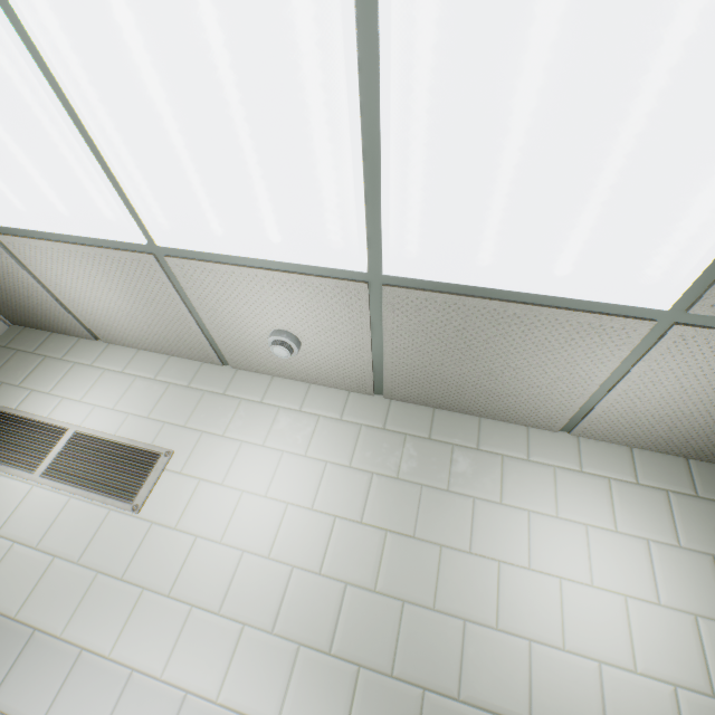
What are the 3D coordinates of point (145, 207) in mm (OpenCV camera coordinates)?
(-826, -586, 1395)

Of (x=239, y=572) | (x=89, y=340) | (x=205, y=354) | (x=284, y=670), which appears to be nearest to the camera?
(x=284, y=670)

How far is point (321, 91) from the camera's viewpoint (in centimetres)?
92

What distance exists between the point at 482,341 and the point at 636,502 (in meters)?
1.10

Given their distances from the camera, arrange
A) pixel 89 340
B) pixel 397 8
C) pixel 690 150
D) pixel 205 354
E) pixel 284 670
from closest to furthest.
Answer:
1. pixel 397 8
2. pixel 690 150
3. pixel 284 670
4. pixel 205 354
5. pixel 89 340

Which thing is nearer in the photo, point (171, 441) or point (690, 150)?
point (690, 150)

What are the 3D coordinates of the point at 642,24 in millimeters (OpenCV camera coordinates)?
(549, -641, 687)

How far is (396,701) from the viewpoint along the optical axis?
1.33m

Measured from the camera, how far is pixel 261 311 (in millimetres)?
1733

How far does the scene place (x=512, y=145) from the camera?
905 millimetres

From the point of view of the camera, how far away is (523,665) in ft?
4.48

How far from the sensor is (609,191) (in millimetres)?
931

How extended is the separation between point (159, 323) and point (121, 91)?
50.2 inches

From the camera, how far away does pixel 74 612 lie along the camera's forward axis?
1.56m

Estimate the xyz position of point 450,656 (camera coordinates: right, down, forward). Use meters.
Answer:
(0.36, 1.17, 1.39)

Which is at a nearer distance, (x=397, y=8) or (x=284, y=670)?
(x=397, y=8)

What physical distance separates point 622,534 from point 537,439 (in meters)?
0.52

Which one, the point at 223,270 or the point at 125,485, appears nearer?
the point at 223,270

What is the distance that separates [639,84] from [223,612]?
217 centimetres

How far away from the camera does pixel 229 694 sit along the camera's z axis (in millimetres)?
1370

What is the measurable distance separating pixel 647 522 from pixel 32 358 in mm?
3723

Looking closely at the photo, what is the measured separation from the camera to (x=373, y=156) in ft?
3.38

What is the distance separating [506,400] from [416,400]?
0.48m
